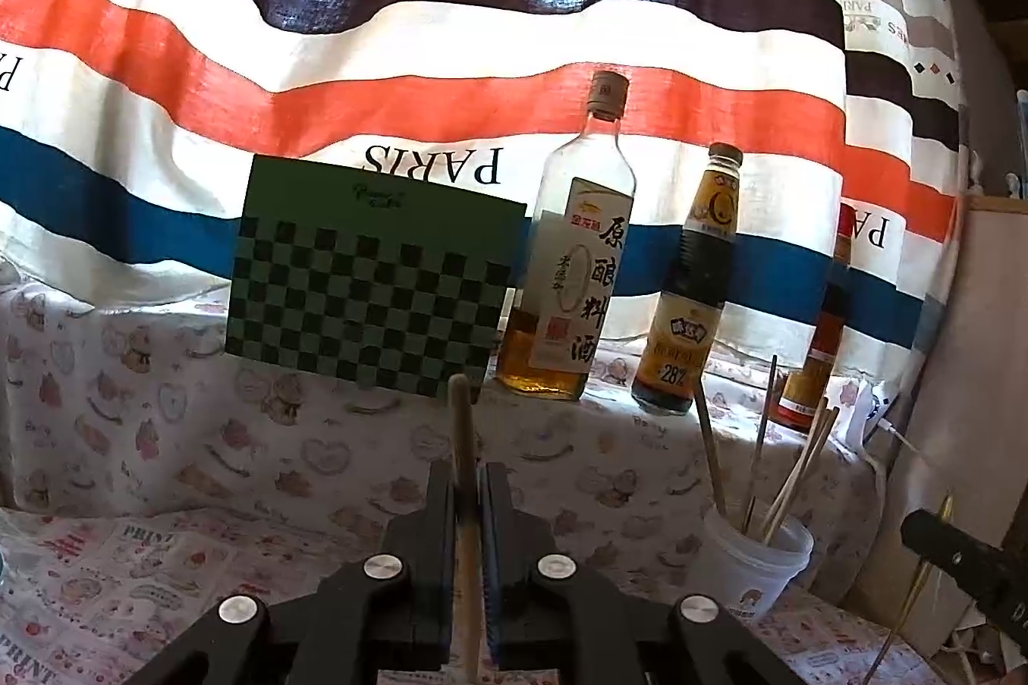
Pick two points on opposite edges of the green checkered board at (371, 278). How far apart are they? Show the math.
Physical size ≈ 13.1 cm
Edges: (349, 381), (394, 175)
Apparent size = √((394 − 349)² + (381 − 175)²) = 211 px
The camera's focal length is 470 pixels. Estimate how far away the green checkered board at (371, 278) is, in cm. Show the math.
Depth = focal length × physical size / apparent size = 470 × 13.1 / 211 = 29.2 cm
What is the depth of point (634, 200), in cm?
35.3
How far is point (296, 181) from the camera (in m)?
0.255
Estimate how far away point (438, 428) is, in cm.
31.9
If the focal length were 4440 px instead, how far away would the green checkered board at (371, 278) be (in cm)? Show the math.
Depth = focal length × physical size / apparent size = 4440 × 13.1 / 211 = 275.7 cm
